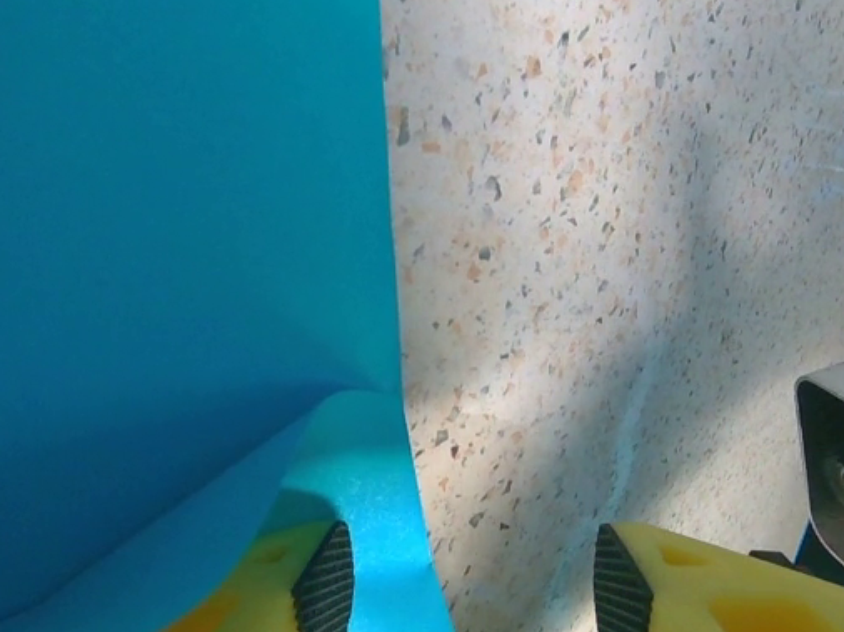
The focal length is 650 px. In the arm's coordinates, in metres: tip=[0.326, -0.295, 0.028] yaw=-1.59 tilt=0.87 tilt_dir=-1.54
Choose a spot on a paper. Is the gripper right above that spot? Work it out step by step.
Paper: pixel (164, 322)
Spot straight below the gripper: (409, 513)
Offset right in the picture ≈ -0.029 m
Offset up in the picture ≈ 0.042 m
Picture right, in the arm's axes = (cos(yaw), sin(yaw)) = (cos(-1.59), sin(-1.59)) = (-0.019, -1.000)
Picture up, in the arm's axes = (-sin(yaw), cos(yaw)) = (1.000, -0.019)
Move = offset right · picture right + offset up · picture up = -0.029 · (-0.019, -1.000) + 0.042 · (1.000, -0.019) = (0.043, 0.028) m
Goal = tip + move = (0.326, -0.295) + (0.043, 0.028) = (0.369, -0.267) m
Distance to move = √(0.043² + 0.028²) = 0.051 m
Lined up (within 0.02 m)? 0.051 ≥ 0.02, so no
